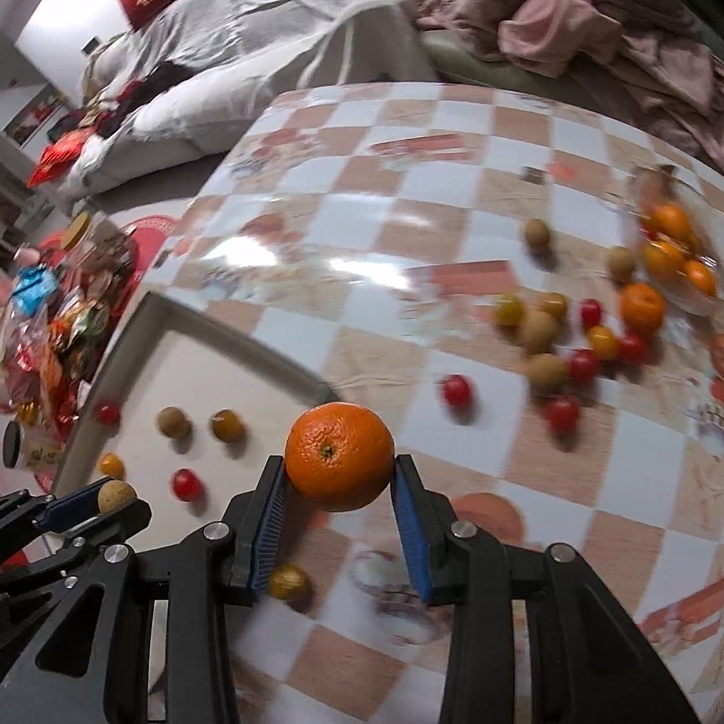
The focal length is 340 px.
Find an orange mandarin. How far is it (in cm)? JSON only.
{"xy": [340, 454], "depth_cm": 10.5}
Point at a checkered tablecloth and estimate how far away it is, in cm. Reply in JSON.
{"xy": [346, 195], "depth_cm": 27.7}
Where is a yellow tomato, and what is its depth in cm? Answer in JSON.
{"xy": [289, 582], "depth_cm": 17.4}
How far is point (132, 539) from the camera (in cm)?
22.7
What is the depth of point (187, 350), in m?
0.273
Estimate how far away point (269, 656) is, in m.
0.175
